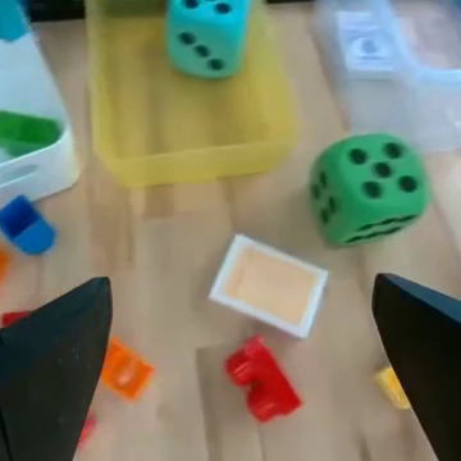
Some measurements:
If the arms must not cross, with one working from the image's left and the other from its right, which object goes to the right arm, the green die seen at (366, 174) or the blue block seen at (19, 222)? The green die
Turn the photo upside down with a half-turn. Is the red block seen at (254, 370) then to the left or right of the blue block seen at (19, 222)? Left
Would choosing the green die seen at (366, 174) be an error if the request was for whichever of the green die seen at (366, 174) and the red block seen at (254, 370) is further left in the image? Yes
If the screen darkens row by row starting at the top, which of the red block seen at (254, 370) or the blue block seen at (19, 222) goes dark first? The blue block
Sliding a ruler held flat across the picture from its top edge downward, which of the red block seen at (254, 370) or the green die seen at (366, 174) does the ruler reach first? The green die
